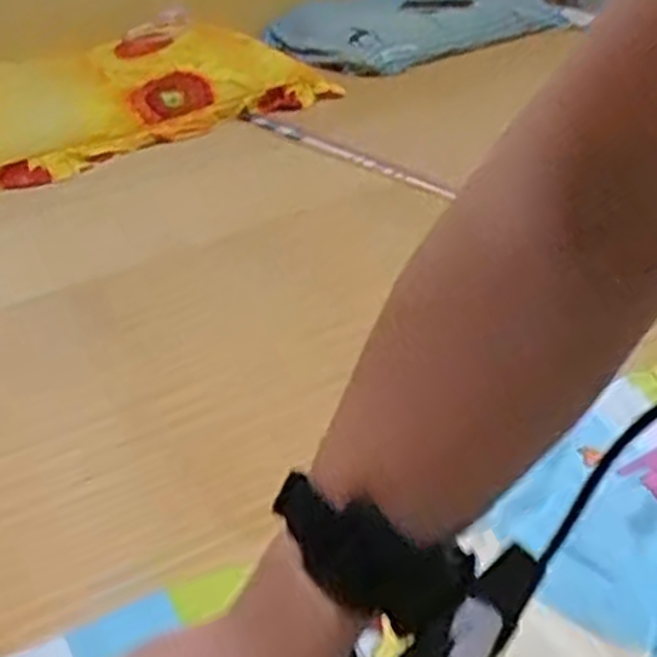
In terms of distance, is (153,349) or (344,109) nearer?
(153,349)

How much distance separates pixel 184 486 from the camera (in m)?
0.73

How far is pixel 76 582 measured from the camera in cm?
63.3

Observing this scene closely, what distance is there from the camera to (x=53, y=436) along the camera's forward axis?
2.581 ft

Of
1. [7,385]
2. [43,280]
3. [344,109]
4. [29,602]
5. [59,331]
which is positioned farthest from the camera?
[344,109]

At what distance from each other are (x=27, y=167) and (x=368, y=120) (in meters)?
0.67

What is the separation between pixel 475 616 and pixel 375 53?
1.74 metres

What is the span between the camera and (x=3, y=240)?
120.2 cm

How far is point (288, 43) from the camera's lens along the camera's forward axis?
1.94 m

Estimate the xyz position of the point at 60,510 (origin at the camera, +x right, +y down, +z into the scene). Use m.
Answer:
(-0.219, 0.150, 0.707)

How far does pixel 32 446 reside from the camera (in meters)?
0.78

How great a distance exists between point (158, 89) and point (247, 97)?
0.559ft

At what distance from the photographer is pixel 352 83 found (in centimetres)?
178.4

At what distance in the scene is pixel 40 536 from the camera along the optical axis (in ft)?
2.23

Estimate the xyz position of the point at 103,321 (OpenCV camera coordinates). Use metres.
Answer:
(-0.261, -0.008, 1.004)

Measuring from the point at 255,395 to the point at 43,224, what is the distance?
569 millimetres

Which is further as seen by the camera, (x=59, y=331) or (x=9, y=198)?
(x=9, y=198)

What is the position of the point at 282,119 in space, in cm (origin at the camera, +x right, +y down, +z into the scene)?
(-8.7, -38.8, 164.3)

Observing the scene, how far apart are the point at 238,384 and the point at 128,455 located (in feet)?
0.48

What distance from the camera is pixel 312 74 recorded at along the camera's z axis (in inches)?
68.06

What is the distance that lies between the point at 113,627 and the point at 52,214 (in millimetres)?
862

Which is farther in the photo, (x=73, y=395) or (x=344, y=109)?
(x=344, y=109)

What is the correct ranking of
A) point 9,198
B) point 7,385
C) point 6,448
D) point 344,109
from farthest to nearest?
1. point 344,109
2. point 9,198
3. point 7,385
4. point 6,448
